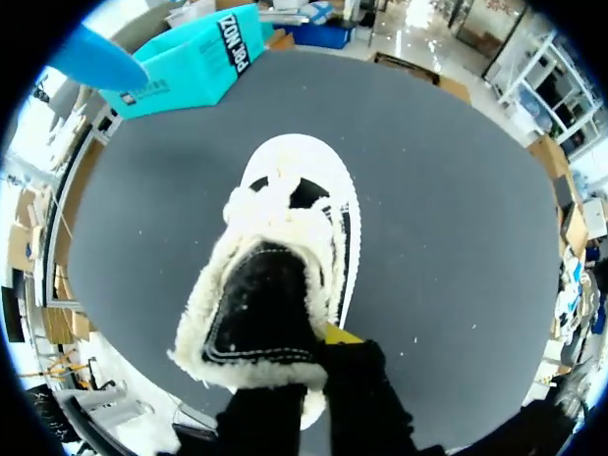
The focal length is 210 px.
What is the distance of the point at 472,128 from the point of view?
264 millimetres

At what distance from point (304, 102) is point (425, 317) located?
13.67 inches

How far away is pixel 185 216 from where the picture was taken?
0.247 meters

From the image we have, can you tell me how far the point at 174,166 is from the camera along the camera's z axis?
272 mm

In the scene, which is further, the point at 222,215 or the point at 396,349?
the point at 222,215

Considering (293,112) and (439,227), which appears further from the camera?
(293,112)

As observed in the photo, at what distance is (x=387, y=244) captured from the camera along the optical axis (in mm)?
219

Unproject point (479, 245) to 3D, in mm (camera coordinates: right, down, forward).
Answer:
(244, 20, 209)

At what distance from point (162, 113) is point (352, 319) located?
1.712ft

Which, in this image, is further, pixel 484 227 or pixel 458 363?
pixel 484 227

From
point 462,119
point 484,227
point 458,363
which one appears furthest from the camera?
point 462,119

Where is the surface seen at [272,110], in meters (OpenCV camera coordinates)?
(-0.051, -0.185, 0.283)

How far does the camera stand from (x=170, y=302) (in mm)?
219

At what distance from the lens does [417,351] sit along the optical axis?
0.601ft

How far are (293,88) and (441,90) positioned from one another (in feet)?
1.030

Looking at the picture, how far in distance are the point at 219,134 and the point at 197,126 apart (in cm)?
6.0

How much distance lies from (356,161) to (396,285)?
16.0cm

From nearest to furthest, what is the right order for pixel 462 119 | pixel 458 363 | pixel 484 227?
pixel 458 363 → pixel 484 227 → pixel 462 119

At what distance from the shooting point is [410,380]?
0.174 meters

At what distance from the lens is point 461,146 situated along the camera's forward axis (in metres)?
0.252

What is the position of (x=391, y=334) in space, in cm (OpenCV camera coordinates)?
(9.7, 11.8, 19.3)

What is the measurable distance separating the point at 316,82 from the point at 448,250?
337 millimetres

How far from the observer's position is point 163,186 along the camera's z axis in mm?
265
